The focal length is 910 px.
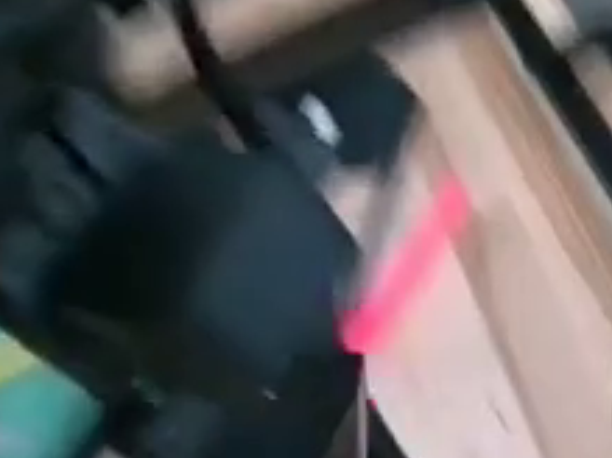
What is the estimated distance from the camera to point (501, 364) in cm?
48.6

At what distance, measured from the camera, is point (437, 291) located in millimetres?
536

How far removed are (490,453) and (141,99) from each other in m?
0.426

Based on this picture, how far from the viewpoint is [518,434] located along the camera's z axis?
0.457m

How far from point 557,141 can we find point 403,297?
145 millimetres

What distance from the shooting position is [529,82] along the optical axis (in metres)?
0.617

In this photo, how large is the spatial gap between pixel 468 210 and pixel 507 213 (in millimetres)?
26

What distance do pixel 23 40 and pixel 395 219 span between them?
0.436 metres

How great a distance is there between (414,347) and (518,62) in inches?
9.33

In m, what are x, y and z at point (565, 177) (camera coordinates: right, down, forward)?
(0.162, -0.032, 0.550)

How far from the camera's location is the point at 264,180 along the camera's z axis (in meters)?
0.228

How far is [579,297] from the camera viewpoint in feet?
1.614

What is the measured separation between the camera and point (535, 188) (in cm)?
55.5

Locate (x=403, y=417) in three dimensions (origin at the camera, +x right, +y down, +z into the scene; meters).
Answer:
(0.054, 0.103, 0.492)

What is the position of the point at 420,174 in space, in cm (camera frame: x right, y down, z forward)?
(7.8, -3.6, 60.2)

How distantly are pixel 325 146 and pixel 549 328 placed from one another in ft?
0.979

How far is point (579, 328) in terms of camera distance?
480 millimetres

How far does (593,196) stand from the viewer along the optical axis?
0.531 m
